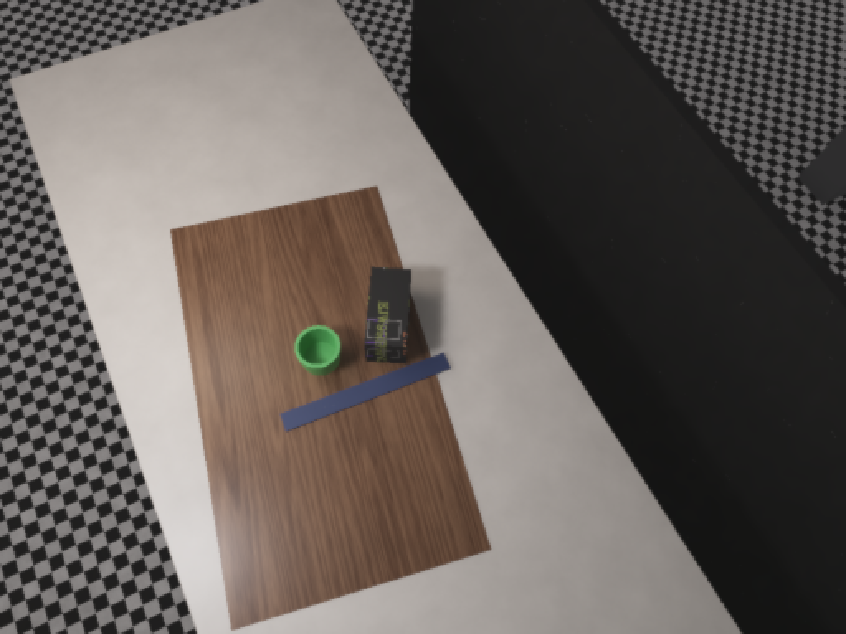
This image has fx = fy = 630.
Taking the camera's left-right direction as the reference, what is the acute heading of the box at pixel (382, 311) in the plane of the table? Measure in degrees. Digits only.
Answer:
87
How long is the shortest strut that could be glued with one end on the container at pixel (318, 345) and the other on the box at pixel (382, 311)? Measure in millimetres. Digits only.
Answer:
33
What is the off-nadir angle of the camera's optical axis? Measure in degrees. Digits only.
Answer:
24
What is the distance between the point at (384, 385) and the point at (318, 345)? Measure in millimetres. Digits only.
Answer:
110
